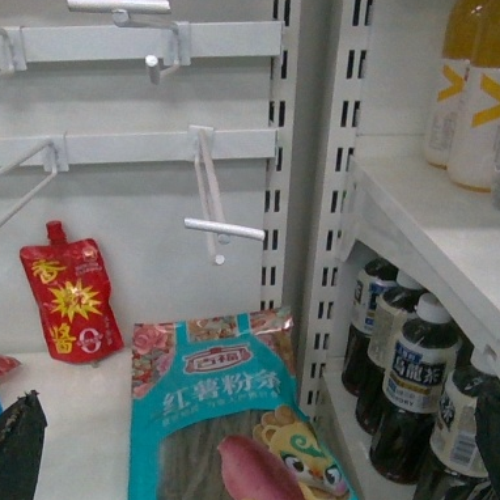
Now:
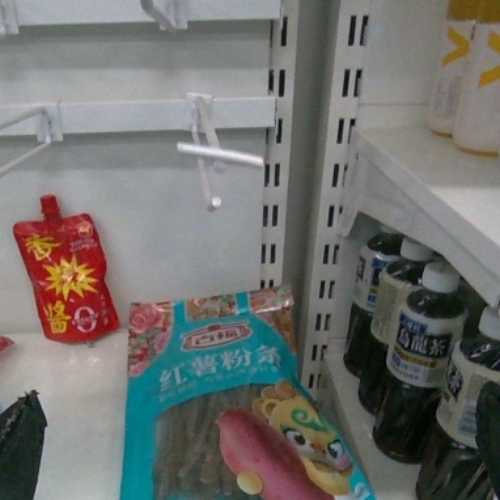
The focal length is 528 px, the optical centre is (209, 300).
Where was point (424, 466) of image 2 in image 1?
[419, 488]
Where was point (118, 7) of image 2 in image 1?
[123, 44]
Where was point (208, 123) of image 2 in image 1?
[210, 157]
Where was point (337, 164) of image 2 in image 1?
[335, 191]
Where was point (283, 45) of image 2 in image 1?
[283, 77]
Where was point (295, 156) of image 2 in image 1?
[294, 181]
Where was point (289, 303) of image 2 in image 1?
[289, 324]
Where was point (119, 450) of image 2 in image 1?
[124, 473]
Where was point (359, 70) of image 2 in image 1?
[357, 101]
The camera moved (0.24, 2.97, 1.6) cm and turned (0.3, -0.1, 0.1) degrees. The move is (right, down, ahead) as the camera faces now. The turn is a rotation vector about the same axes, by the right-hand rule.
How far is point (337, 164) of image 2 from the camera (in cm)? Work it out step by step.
Same point in image 1: (335, 191)
Lens distortion: small
Without the rotation = (335, 191) rotated by (-0.3, 0.1, -0.1) degrees = (336, 194)
Disparity in y = 194 - 164 = 30 px
Pixels from centre = 194 - 300 = -106 px
Depth = (focal length · move down - pixels from centre · move ahead) / disparity = (528 · 2.97 - (-106) · 1.6) / 30 = (1568.16 - (-169.6)) / 30 = 1737.76 / 30 = 57.9 cm
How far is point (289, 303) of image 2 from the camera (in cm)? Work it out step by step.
Same point in image 1: (289, 324)
Lens distortion: small
Without the rotation = (289, 324) rotated by (-0.3, 0.1, -0.1) degrees = (290, 327)
Disparity in y = 327 - 303 = 24 px
Pixels from centre = 327 - 300 = 27 px
Depth = (focal length · move down - pixels from centre · move ahead) / disparity = (528 · 2.97 - 27 · 1.6) / 24 = (1568.16 - 43.2) / 24 = 1524.96 / 24 = 63.5 cm
